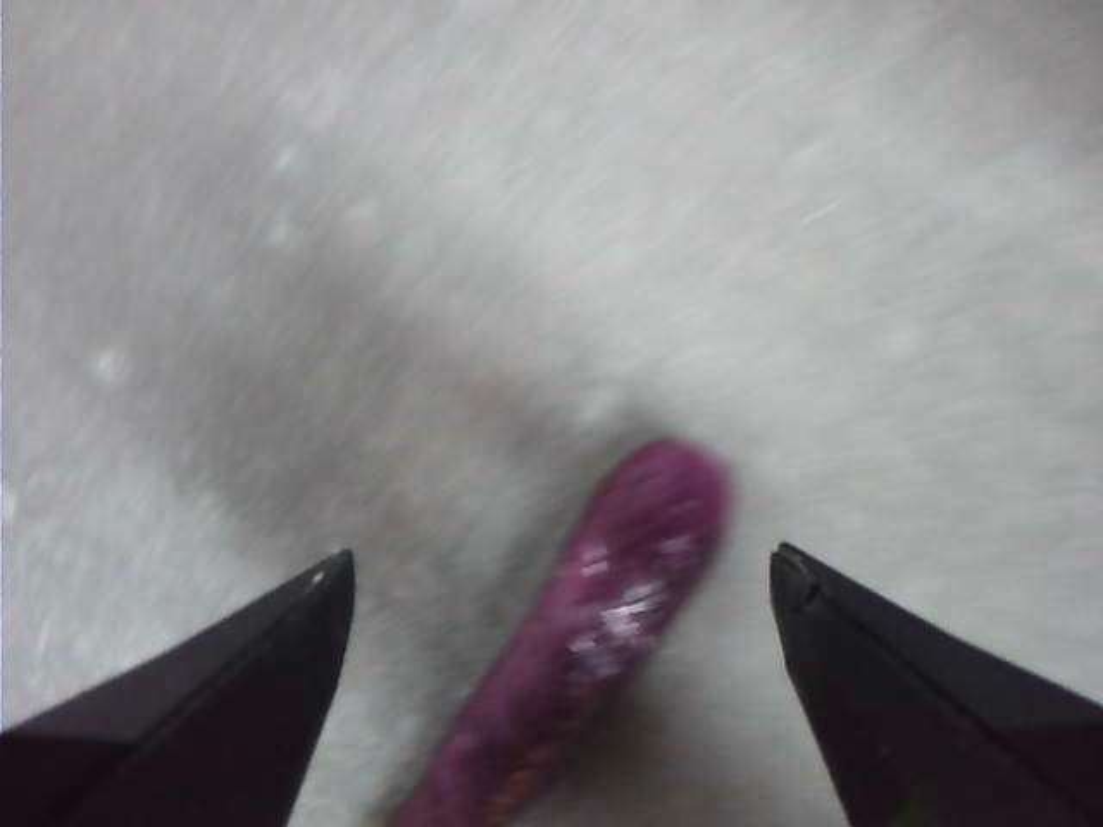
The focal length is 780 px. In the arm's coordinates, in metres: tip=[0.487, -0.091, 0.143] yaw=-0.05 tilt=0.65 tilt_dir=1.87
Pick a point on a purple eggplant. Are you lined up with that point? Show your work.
Purple eggplant: at (638, 552)
Going straight down, the gripper lands at: (645, 588)
Gap right in the picture ≈ 0.000 m
Gap up in the picture ≈ 0.009 m
Picture right, in the arm's axes = (cos(yaw), sin(yaw)) = (cos(-0.05), sin(-0.05)) = (0.999, -0.050)
Picture up, in the arm's axes = (-sin(yaw), cos(yaw)) = (0.050, 0.999)
Move = gap right × picture right + gap up × picture up = 0.000 × (0.999, -0.050) + 0.009 × (0.050, 0.999) = (0.000, 0.009) m
New position = tip + move = (0.487, -0.091) + (0.000, 0.009) = (0.487, -0.082) m
Distance to move = √(0.000² + 0.009²) = 0.009 m
Lined up (within 0.02 m)? 0.009 < 0.02, so yes
